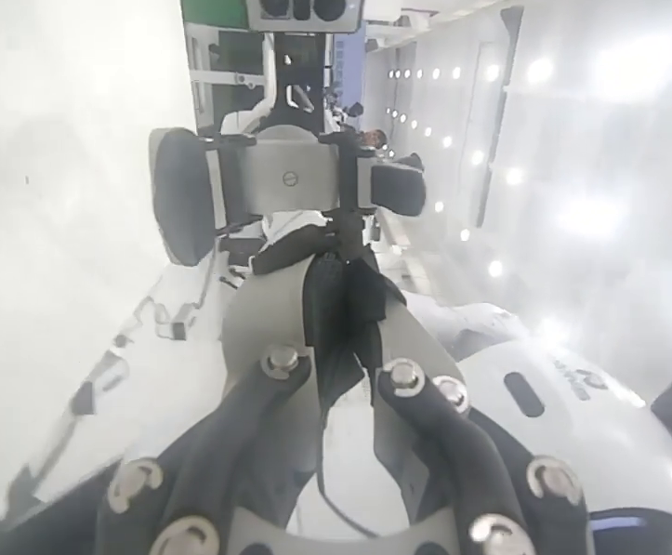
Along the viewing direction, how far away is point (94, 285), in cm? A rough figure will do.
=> 48 cm from the camera.
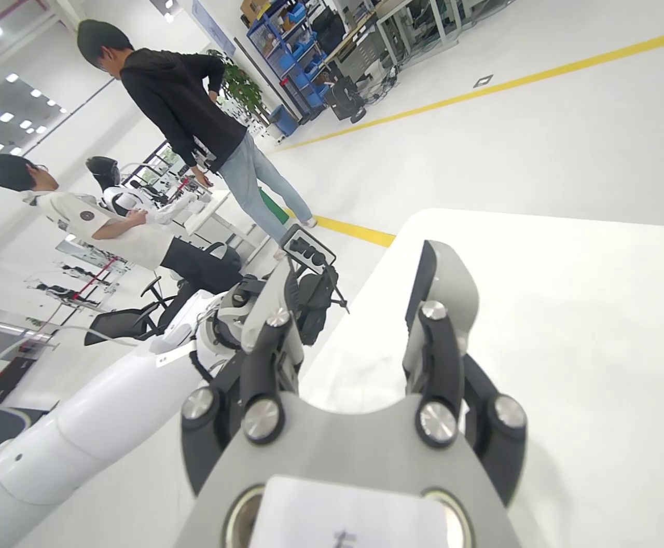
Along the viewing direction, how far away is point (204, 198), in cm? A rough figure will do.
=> 257 cm from the camera.
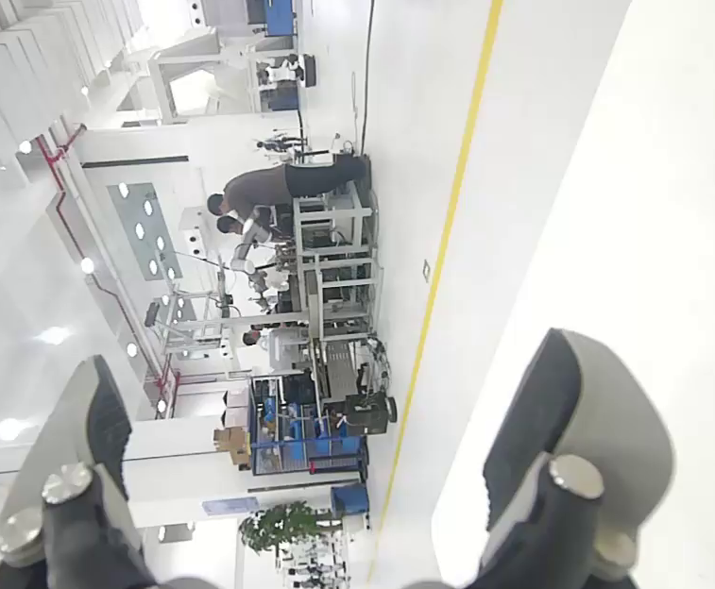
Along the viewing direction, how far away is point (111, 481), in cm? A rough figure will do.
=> 8 cm from the camera.
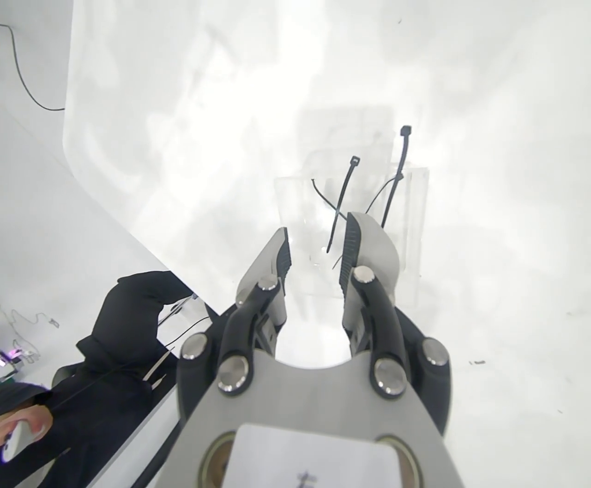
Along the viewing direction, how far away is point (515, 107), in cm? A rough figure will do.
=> 12 cm from the camera.
